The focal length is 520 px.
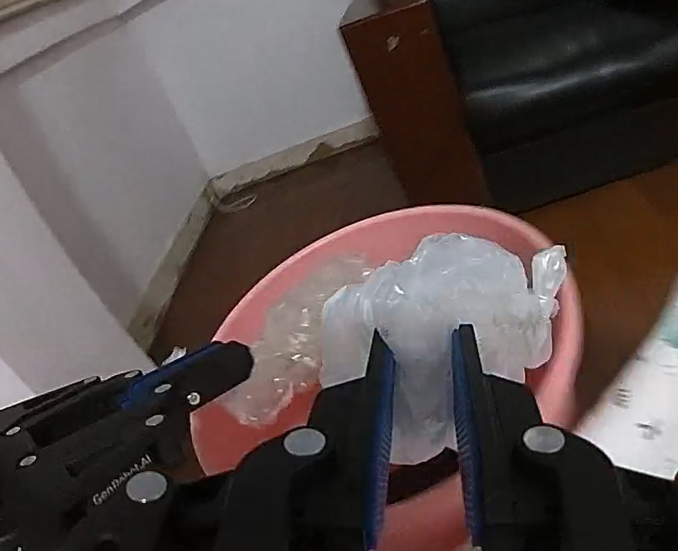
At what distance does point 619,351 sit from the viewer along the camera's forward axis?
29.70 inches

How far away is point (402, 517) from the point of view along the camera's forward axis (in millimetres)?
187

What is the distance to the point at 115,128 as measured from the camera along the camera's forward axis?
1.460 meters

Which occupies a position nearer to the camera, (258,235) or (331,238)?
(331,238)

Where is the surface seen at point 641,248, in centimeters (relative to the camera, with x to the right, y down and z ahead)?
(58.3, -4.2, 88.5)

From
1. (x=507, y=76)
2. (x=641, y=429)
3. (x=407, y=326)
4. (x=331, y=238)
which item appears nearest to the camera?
(x=407, y=326)

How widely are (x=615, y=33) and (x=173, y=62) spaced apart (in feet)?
4.726

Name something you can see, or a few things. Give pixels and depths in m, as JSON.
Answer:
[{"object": "bunched translucent white plastic bag", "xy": [442, 307], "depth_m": 0.120}]

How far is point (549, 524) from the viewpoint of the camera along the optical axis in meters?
0.066

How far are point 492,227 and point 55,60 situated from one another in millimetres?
1408

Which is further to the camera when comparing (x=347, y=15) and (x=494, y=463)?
(x=347, y=15)

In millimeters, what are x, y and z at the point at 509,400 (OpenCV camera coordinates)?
(31, 24, 92)

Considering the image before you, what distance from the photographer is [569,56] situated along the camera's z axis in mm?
896

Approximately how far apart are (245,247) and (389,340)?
1.479 m

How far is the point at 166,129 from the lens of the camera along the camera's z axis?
1727 millimetres

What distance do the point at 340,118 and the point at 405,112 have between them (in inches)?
33.39

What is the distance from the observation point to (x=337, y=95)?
1.724m

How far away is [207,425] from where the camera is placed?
281 mm
